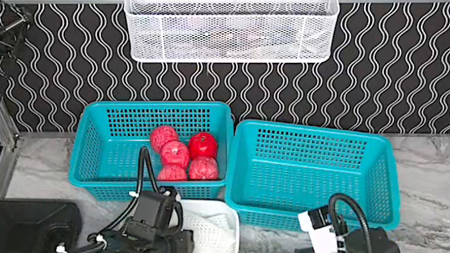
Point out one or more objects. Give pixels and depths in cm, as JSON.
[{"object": "netted apple", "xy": [161, 136], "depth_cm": 113.7}]
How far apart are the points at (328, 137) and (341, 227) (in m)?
0.428
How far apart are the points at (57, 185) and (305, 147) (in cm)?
59.3
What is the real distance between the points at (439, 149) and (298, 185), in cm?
38.5
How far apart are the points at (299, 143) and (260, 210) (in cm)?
24.2
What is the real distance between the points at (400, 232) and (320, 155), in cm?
25.0
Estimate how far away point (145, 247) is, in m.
0.717
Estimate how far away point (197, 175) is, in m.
1.078
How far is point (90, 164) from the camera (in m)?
1.111
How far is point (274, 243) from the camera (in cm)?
102.9
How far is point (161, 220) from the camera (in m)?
0.790
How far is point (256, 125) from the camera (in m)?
1.110
